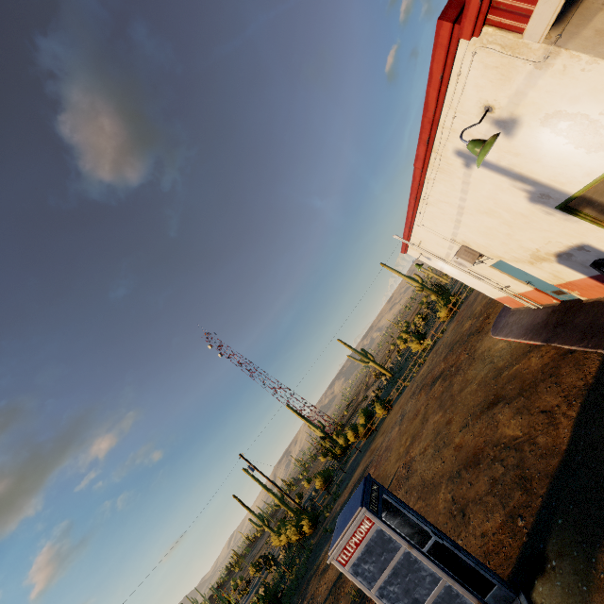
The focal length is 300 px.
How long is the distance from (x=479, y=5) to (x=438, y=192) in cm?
424

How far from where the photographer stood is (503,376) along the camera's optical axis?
31.6ft

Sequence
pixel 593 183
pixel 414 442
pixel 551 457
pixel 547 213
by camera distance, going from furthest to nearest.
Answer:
pixel 414 442 → pixel 551 457 → pixel 547 213 → pixel 593 183

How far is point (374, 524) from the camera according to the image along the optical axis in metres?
4.31

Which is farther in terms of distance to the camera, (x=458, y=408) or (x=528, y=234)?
(x=458, y=408)

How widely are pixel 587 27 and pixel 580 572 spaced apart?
21.0 ft

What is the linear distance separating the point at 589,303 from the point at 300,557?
26.0 m

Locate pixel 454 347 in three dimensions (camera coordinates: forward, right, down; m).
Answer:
(17.39, 8.78, 2.64)

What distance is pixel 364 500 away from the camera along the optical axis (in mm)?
4500

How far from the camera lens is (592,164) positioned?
392 centimetres

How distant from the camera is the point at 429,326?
39312 mm

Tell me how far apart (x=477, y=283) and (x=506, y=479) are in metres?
7.55

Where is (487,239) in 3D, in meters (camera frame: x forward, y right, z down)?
(7.71, 4.73, -1.60)

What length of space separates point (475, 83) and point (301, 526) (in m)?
30.9

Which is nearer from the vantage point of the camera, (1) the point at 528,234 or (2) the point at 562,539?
(2) the point at 562,539

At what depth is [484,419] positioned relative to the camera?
9000 millimetres

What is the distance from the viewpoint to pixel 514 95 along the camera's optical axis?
11.9 ft

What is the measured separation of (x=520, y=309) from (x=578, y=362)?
5.58 meters

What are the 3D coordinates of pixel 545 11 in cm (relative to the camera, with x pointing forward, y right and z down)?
(271, 219, -261)

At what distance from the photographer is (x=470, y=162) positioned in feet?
17.3

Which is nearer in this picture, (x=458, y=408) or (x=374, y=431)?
(x=458, y=408)

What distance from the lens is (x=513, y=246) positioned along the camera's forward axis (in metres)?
7.28

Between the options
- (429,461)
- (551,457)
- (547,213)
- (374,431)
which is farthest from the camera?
(374,431)
